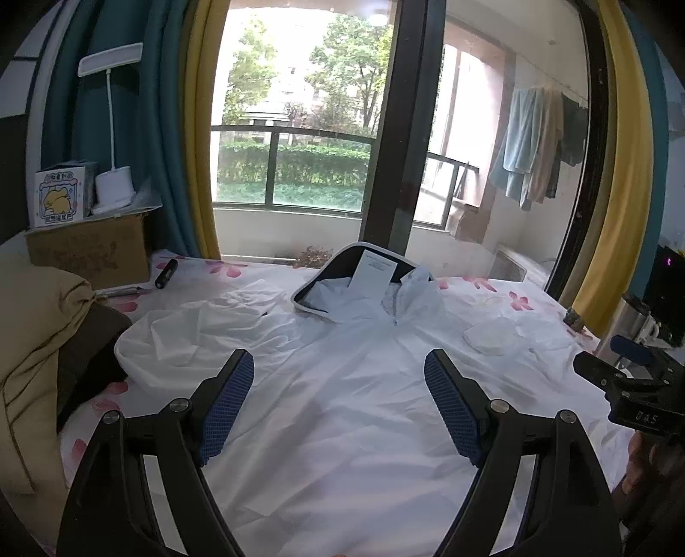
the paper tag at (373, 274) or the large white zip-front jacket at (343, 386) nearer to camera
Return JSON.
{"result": "large white zip-front jacket"}
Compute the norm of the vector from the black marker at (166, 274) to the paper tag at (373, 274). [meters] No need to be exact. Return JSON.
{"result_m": 0.37}
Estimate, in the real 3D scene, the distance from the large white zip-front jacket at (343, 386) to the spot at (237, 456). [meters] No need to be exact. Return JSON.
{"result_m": 0.14}
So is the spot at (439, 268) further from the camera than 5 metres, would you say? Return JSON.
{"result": false}
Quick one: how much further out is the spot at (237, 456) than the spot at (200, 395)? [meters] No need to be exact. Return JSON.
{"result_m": 0.11}
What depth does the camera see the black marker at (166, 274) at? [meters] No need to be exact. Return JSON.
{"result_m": 0.40}
